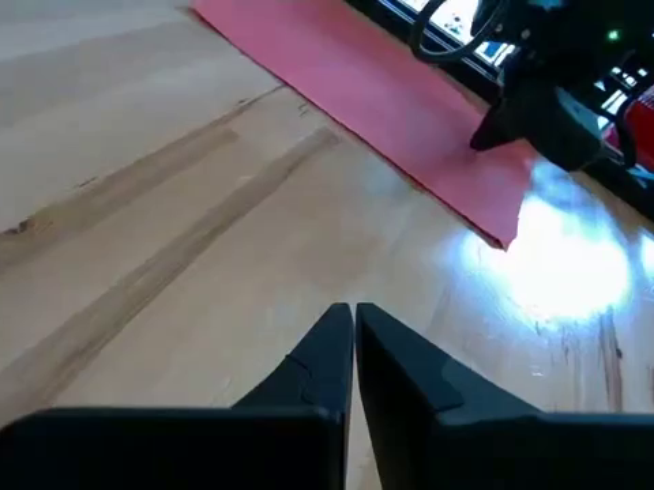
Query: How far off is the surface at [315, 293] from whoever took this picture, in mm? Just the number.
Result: 211
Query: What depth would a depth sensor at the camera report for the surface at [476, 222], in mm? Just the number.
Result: 329
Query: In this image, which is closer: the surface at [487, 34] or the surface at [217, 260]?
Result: surface at [217, 260]
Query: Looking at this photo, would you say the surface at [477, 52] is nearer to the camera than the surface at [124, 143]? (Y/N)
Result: N
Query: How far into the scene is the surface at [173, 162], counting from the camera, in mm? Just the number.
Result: 220
